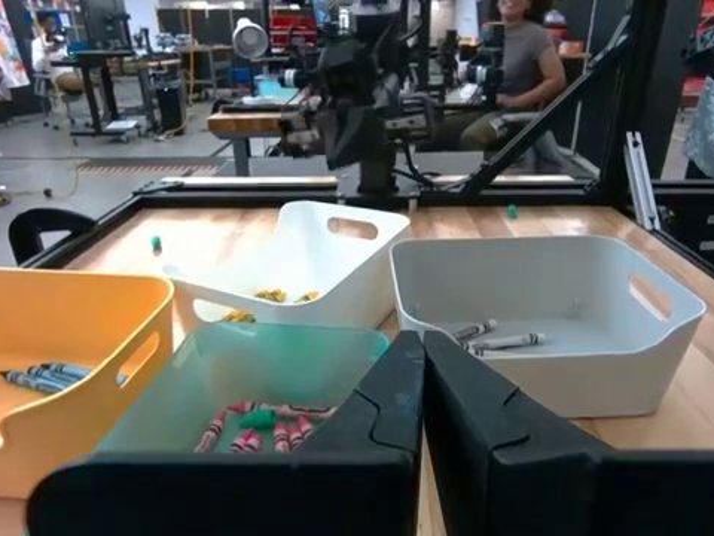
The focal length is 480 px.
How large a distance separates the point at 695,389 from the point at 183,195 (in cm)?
70.1

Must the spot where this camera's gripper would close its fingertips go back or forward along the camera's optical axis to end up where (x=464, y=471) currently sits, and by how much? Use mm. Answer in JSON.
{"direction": "back", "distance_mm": 37}

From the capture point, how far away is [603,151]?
0.708m

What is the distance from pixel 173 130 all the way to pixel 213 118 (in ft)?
12.325

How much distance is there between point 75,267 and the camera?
0.571 meters

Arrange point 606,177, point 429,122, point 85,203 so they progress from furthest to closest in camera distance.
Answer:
point 85,203 > point 606,177 > point 429,122

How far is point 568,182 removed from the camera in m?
0.776

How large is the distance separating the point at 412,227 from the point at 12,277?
0.451 metres

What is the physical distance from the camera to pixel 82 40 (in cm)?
463.5

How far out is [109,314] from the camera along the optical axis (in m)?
0.372

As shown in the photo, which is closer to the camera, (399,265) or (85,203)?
(399,265)

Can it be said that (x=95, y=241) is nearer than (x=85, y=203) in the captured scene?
Yes

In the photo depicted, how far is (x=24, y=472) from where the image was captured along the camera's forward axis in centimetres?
25.8

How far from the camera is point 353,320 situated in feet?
1.213

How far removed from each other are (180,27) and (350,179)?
486.9 centimetres

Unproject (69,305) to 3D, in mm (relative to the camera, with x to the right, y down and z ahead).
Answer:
(-218, 29, 374)

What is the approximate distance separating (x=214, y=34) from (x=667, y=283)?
5.369 meters

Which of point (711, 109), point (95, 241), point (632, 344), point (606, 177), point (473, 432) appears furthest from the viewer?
point (711, 109)

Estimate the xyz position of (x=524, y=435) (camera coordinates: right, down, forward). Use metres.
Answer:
(0.021, 0.021, 0.060)

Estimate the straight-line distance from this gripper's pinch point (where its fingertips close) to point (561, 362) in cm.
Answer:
21.7

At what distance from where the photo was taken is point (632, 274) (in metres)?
0.372

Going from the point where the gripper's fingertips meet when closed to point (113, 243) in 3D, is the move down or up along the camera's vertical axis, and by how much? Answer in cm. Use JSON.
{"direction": "up", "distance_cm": 5.2}

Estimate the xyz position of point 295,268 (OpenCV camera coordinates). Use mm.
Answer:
(-65, 1, 518)

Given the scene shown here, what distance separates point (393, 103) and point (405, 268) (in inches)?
8.68

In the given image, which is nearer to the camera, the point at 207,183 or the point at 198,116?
the point at 207,183

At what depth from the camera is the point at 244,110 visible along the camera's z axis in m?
1.807

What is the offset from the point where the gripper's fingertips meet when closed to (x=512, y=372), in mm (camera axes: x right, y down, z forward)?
(82, 45, 186)
